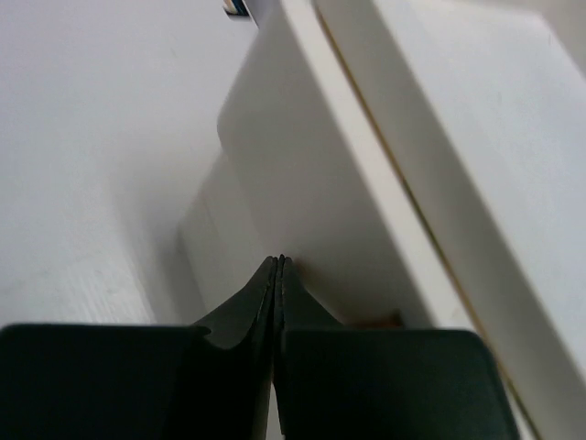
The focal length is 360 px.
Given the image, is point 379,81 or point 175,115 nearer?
point 379,81

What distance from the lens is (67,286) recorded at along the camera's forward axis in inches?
10.16

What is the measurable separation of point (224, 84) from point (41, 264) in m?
0.260

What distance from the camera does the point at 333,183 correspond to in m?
0.124

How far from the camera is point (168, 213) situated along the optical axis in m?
0.315

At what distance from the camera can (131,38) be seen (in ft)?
1.208

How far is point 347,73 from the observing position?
12.9 centimetres

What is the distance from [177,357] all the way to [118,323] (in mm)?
268

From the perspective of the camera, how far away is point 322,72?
0.123 metres

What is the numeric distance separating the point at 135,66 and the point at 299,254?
1.031ft

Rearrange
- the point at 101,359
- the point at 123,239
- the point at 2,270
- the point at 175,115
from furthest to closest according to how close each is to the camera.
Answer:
the point at 175,115, the point at 123,239, the point at 2,270, the point at 101,359

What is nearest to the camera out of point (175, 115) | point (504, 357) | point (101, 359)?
point (101, 359)

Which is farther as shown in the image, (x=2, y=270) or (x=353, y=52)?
(x=2, y=270)

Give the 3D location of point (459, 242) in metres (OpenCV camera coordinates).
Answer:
(0.053, 0.005, 0.113)

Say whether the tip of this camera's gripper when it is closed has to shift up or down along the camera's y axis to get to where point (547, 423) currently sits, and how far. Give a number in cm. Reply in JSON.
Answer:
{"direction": "down", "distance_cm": 4.1}

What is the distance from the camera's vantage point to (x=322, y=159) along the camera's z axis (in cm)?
12.7

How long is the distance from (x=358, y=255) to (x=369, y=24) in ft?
0.261

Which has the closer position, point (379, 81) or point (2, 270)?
point (379, 81)

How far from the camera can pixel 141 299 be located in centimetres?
27.8

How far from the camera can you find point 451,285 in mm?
111

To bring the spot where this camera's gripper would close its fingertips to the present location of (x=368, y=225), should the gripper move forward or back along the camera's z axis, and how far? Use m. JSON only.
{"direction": "back", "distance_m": 0.034}

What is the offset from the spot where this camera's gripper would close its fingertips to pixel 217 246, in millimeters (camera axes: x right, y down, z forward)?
(-46, -2, 98)

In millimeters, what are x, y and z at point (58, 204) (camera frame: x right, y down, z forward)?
(-183, -16, 276)

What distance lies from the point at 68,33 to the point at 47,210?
7.25 inches

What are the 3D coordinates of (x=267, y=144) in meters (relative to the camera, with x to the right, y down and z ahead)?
(-0.011, -0.035, 0.155)

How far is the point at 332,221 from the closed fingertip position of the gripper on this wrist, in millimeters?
34

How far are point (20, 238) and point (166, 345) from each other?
29.0cm
